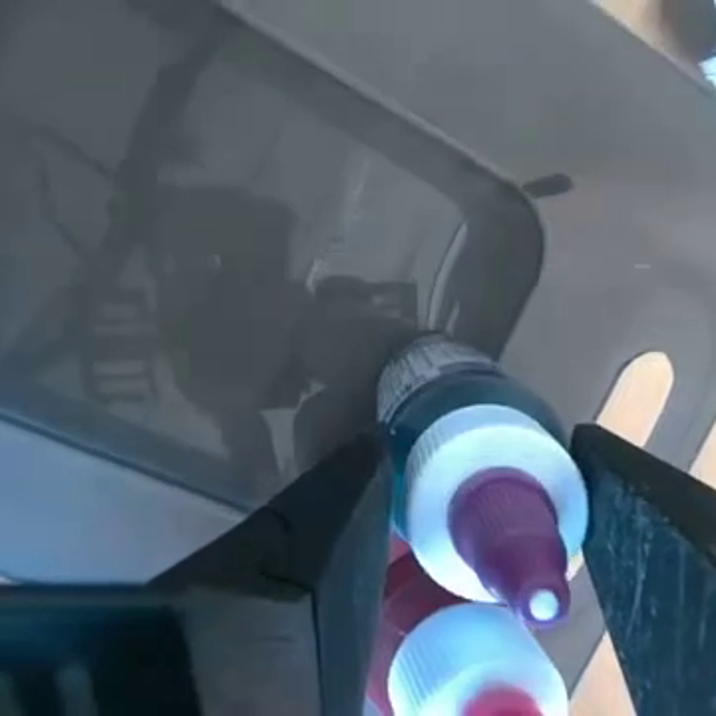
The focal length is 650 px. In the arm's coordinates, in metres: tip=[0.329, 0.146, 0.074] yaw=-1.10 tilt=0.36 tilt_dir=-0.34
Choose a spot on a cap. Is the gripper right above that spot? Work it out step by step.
Cap: at (502, 520)
Spot straight below the gripper: (475, 469)
Error right in the picture ≈ -0.002 m
Error up in the picture ≈ -0.002 m
Picture right, in the arm's axes = (cos(yaw), sin(yaw)) = (cos(-1.10), sin(-1.10)) = (0.454, -0.891)
Picture up, in the arm's axes = (-sin(yaw), cos(yaw)) = (0.891, 0.454)
Move = error right * picture right + error up * picture up = -0.002 * (0.454, -0.891) + (-0.002) * (0.891, 0.454) = (-0.003, 0.001) m
Goal = tip + move = (0.329, 0.146) + (-0.003, 0.001) = (0.326, 0.147) m
Distance to move = sqrt((-0.003)^2 + 0.001^2) = 0.003 m
Lined up (within 0.02 m)? 0.003 < 0.02, so yes
